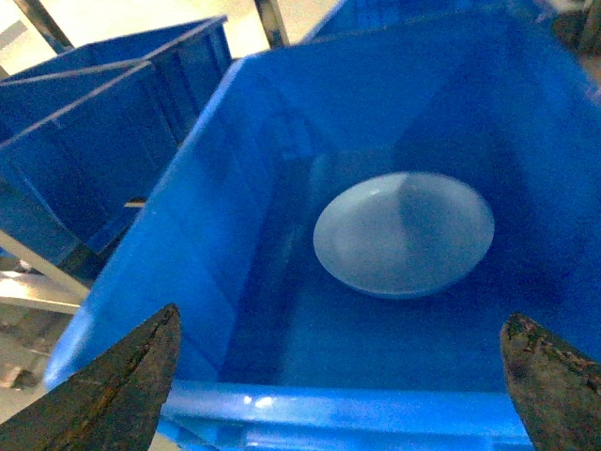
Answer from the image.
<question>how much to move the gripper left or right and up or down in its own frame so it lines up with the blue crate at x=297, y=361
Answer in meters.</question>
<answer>0.020 m left, then 0.210 m down.</answer>
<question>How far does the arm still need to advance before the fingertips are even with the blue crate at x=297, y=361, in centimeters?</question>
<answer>16.9 cm.</answer>
